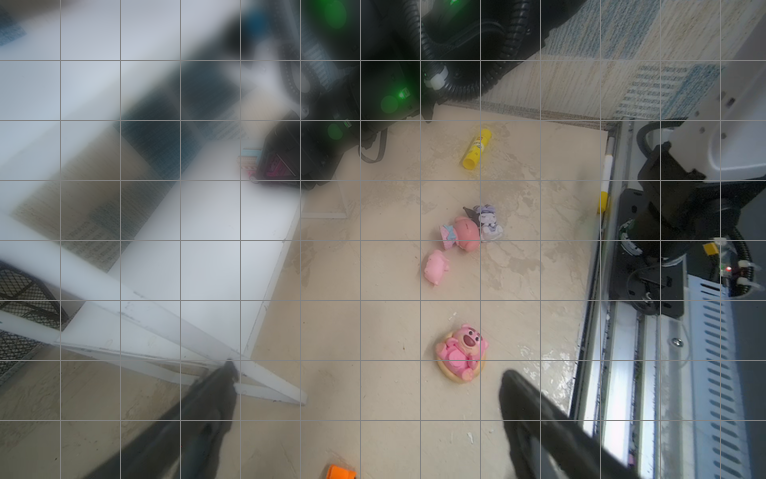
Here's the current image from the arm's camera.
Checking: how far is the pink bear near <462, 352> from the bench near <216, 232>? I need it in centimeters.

About 31.3 centimeters.

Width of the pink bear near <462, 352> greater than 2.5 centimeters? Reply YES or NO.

YES.

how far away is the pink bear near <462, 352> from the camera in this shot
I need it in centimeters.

About 31.7 centimeters.

